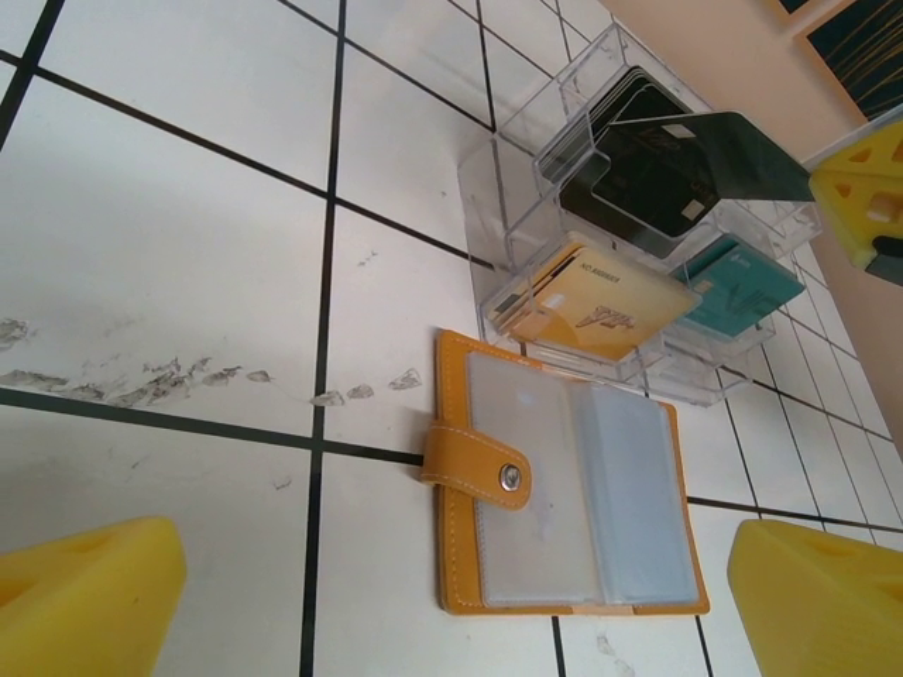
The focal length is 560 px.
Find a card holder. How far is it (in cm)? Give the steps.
Location: (566, 521)
Endpoints: (565, 377), (565, 614)
Span in pixels = 614 - 377 = 237 px
True span ≈ 9.9 cm
Distance = focal length * true span / span in pixels = 560 * 9.9 / 237 = 23.4 cm
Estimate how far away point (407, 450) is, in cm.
19.5
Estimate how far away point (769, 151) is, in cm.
20.3
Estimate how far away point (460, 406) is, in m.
0.211
